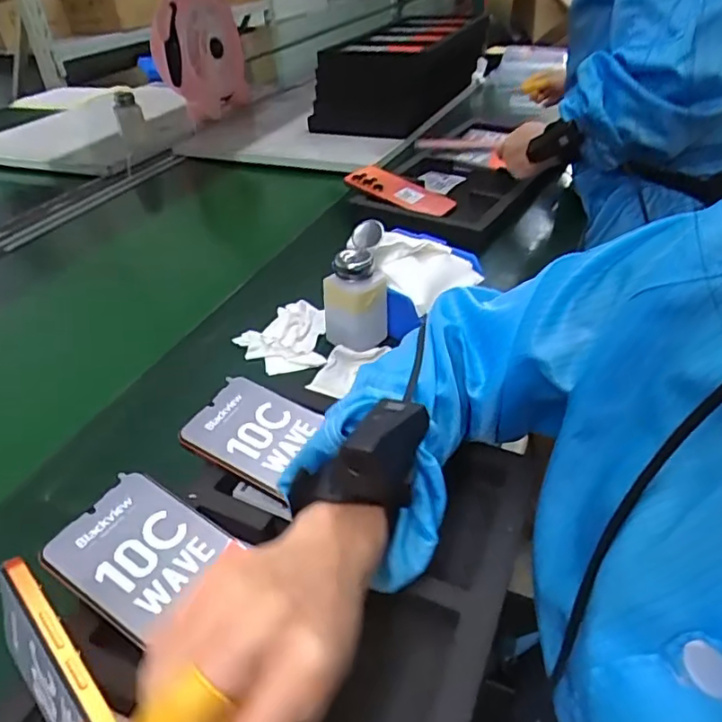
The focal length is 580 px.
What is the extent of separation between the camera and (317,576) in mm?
266

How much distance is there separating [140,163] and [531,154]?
761 millimetres

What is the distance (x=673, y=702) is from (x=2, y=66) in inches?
109.42

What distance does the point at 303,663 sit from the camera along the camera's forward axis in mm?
226

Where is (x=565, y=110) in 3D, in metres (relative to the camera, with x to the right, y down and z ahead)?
(0.253, -0.310, 0.716)

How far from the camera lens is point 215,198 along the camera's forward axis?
43.81 inches

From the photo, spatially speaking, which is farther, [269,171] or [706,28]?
[269,171]

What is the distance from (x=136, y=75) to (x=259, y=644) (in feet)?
5.813

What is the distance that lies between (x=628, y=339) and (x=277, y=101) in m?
1.243

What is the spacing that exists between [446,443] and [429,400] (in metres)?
0.031

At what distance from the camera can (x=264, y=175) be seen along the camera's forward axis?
1.093 metres

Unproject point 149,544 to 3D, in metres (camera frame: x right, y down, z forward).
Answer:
(-0.128, 0.112, 0.351)

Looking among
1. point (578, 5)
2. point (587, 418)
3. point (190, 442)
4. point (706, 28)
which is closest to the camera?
point (587, 418)

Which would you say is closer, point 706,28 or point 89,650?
point 89,650

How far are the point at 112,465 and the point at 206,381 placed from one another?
11.9 cm

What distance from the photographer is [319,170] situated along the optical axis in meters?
1.047

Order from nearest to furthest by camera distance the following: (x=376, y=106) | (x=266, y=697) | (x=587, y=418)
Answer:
(x=266, y=697)
(x=587, y=418)
(x=376, y=106)

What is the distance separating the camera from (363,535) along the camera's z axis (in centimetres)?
30.8

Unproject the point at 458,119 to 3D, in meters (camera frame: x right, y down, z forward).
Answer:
(0.237, -0.586, 1.404)

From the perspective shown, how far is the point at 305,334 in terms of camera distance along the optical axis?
24.71 inches

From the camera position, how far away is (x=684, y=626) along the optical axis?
22.5 centimetres

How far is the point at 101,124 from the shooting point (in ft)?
3.865

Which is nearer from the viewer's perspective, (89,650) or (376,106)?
(89,650)
